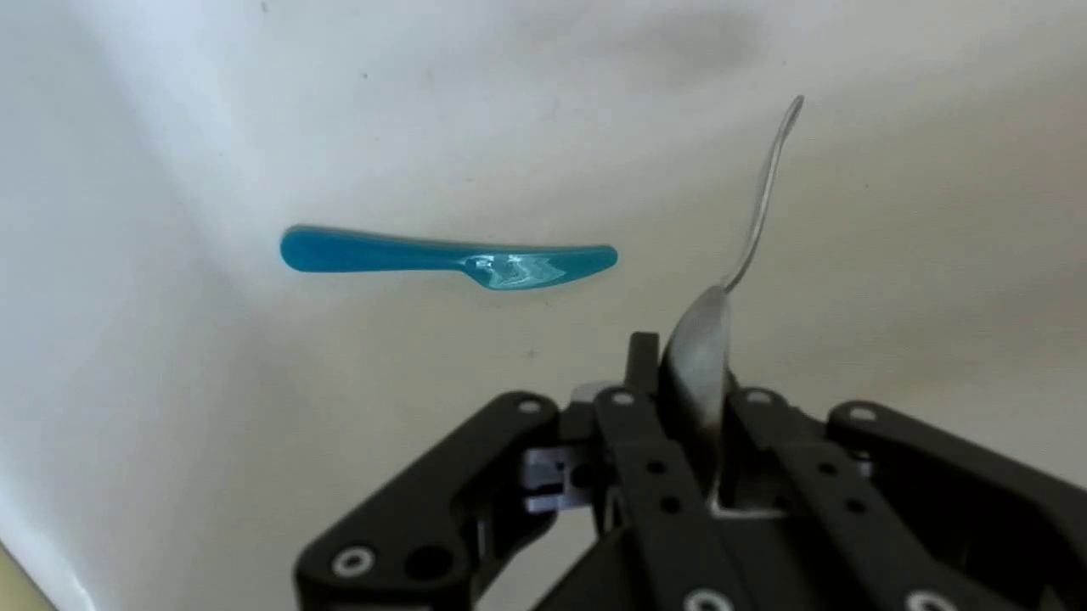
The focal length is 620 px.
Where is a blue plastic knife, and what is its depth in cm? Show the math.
Position in the image: (443, 254)
Opposite edges: (279, 250), (600, 271)
Size in the image = sqrt((600 - 279)**2 + (271 - 250)**2) = 322 px
Physical size ~ 16.8 cm
Depth = focal length * physical size / size in the image = 620 * 16.8 / 322 = 32.3 cm
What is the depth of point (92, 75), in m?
0.262
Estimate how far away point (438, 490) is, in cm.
9.8
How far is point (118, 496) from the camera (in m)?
0.231
